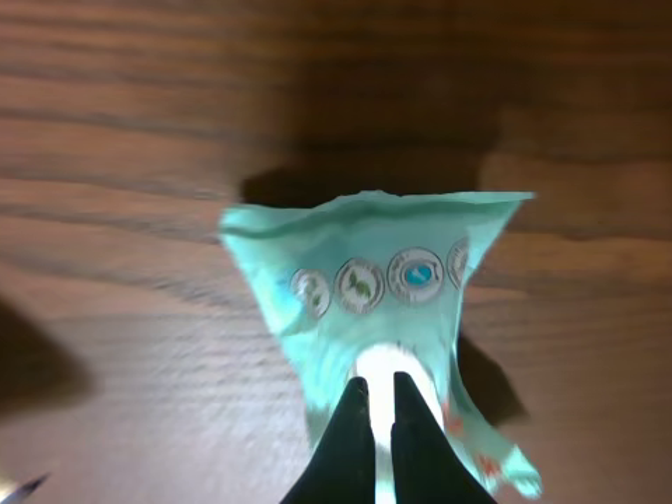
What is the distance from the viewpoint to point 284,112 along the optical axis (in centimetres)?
13.9

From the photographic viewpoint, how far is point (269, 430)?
6.35 inches

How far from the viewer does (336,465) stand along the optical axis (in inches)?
2.47

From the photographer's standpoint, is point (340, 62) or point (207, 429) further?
point (207, 429)

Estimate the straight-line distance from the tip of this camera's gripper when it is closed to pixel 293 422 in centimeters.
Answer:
7.4

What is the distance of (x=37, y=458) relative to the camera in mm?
160

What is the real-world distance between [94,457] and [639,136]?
0.703 feet

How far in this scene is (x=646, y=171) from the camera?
146 mm

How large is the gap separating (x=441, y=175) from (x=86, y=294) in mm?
119

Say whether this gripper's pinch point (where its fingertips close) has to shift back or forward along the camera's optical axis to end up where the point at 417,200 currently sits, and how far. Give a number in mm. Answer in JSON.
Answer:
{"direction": "forward", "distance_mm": 50}

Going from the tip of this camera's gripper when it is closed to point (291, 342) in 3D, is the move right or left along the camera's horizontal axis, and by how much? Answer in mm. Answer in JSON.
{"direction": "left", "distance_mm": 21}

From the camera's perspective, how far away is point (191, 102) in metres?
0.14

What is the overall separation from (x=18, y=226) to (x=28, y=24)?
0.06 m

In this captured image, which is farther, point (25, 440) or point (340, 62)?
point (25, 440)

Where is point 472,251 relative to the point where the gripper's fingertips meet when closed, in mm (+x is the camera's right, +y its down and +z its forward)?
(38, -35, 53)

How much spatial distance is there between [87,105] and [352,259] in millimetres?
90

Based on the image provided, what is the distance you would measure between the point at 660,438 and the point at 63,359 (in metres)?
0.22

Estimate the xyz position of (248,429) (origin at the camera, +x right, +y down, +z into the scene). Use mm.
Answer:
(-30, 62, 161)

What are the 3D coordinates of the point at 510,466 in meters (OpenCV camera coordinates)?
(0.065, 0.081, 0.165)

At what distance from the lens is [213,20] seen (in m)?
0.13

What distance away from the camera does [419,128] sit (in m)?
0.14

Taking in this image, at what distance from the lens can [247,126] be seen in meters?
0.14

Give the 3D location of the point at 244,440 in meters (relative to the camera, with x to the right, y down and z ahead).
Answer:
(-0.032, 0.066, 0.162)

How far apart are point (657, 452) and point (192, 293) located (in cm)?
18.7

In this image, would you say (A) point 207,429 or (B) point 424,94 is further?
(A) point 207,429
